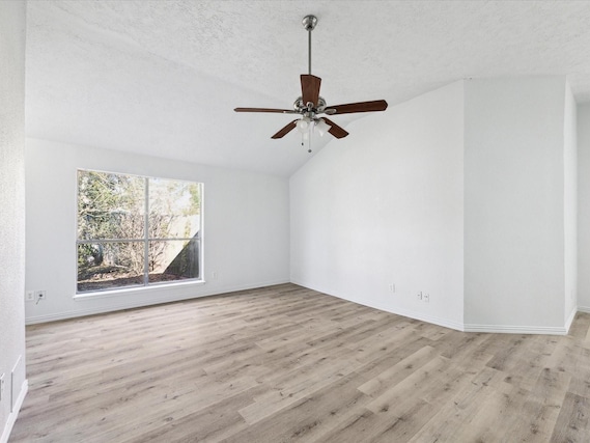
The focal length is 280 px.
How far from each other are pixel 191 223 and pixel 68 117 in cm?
236

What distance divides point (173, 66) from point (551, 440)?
4407 millimetres

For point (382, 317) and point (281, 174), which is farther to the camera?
point (281, 174)

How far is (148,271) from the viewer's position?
4.73 meters

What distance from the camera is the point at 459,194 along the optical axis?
3.39m

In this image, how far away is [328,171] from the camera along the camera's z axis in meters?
5.32

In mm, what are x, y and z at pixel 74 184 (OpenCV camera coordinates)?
(-3187, -538, 4009)

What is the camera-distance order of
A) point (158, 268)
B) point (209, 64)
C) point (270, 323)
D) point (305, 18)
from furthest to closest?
point (158, 268)
point (270, 323)
point (209, 64)
point (305, 18)

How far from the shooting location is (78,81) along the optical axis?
9.99ft

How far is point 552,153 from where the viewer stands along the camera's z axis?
3.22 meters

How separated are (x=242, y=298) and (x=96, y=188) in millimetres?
2923

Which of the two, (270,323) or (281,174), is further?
(281,174)

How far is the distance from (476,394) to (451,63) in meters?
3.19

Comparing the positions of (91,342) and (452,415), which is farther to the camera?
(91,342)

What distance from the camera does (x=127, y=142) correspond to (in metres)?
4.19

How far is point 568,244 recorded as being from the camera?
3413mm

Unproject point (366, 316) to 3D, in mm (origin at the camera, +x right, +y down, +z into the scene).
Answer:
(1028, 1370, 3947)

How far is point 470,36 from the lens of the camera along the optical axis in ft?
8.31

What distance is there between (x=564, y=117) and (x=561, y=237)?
1.40 meters

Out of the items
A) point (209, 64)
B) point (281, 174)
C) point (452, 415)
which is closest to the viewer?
point (452, 415)

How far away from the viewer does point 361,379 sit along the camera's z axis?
2.35 m

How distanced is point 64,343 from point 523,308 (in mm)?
5295

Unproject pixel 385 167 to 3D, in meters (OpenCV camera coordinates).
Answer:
(1.39, -0.83, 4.22)
